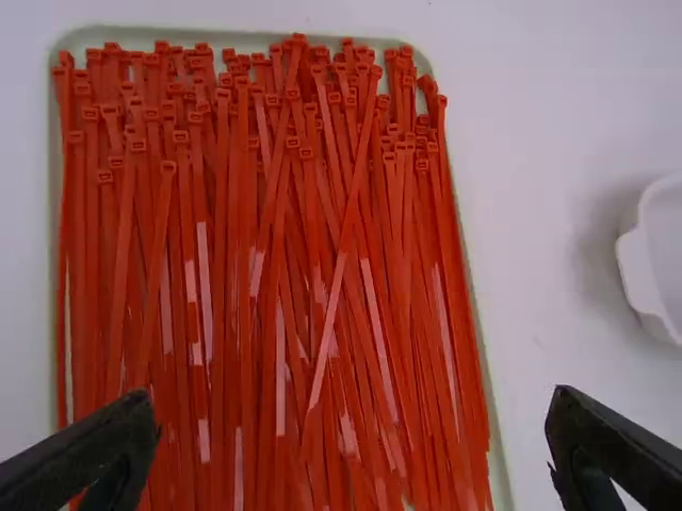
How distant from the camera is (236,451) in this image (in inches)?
9.30

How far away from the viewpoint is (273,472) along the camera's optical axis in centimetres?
24.0

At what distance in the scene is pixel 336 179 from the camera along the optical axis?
0.900ft

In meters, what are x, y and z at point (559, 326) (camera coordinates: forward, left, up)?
(0.314, -0.159, -0.051)

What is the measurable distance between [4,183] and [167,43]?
0.436 feet

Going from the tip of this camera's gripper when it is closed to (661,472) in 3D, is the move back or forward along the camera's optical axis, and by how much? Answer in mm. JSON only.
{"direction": "back", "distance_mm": 34}

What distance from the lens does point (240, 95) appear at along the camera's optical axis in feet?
0.868

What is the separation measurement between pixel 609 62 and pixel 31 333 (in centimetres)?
49.9

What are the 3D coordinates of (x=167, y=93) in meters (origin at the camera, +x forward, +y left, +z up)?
(0.265, 0.117, 0.107)

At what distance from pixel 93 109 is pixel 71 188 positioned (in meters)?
0.051

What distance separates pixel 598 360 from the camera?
316 mm

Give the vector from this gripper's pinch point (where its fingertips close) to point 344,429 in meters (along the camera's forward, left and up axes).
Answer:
(0.155, 0.004, -0.068)

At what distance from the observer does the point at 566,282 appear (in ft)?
1.062

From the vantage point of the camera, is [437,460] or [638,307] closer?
[437,460]

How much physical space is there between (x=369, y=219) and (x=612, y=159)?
24.0cm

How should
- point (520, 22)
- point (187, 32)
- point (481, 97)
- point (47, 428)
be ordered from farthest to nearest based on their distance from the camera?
point (520, 22) → point (481, 97) → point (187, 32) → point (47, 428)

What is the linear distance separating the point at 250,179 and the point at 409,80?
14.6 centimetres

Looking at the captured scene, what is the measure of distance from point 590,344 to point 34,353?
370 millimetres

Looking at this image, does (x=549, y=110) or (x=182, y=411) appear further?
(x=549, y=110)

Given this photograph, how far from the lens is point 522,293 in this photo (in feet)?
1.026

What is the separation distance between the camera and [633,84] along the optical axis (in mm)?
384

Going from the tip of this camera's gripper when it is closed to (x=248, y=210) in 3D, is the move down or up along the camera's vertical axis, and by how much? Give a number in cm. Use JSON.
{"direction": "up", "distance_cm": 6.5}

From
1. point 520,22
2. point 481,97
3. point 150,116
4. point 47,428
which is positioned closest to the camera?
point 47,428

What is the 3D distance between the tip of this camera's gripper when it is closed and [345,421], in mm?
168

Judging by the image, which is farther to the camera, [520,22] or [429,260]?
[520,22]

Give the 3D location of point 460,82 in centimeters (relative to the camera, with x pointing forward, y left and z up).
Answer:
(33.9, -9.1, 14.5)

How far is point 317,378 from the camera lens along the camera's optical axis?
0.248m
